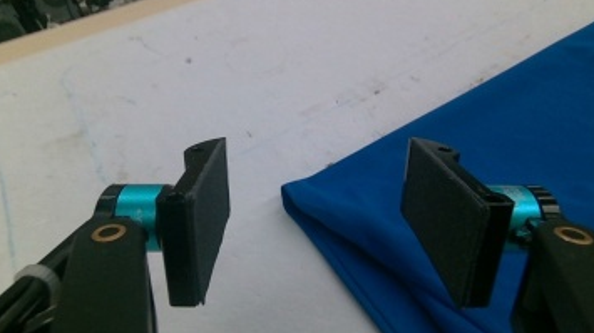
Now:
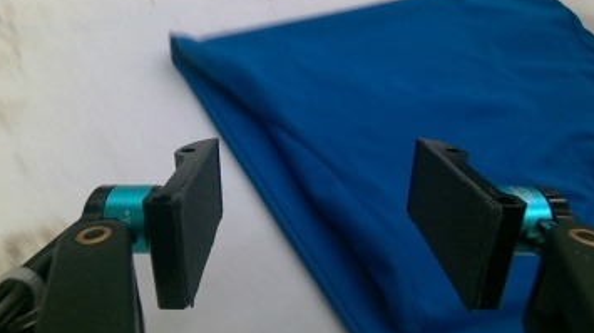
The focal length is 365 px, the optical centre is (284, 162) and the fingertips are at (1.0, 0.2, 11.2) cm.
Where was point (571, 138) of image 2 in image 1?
out of view
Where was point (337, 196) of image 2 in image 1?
out of view
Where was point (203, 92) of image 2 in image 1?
[326, 246]
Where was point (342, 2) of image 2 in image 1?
[444, 87]
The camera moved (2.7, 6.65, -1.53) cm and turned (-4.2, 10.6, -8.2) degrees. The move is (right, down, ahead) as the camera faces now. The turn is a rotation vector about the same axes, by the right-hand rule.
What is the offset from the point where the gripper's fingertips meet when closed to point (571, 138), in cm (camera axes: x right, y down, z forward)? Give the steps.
Match in image 1: out of view, so can't triangulate
Estimated depth ≈ 23.7 cm
Right of the camera ≈ 18.9 cm
Down from the camera ≈ -1.6 cm
Offset = (right, down, depth) - fingertips = (18.9, -1.6, 23.7) - (1.0, 0.2, 11.2) = (17.9, -1.8, 12.5) cm
Between the fingers? no
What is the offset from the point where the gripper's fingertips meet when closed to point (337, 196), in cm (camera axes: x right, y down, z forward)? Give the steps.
Match in image 1: out of view, so can't triangulate
Estimated depth ≈ 16.8 cm
Right of the camera = (x - centre x) * depth / focal length = (337 - 284) * 16.8 / 365 = 2.4 cm
Down from the camera = (y - centre y) * depth / focal length = (196 - 162) * 16.8 / 365 = 1.6 cm
Offset = (right, down, depth) - fingertips = (2.4, 1.6, 16.8) - (1.0, 0.2, 11.2) = (1.4, 1.4, 5.6) cm
Between the fingers? no
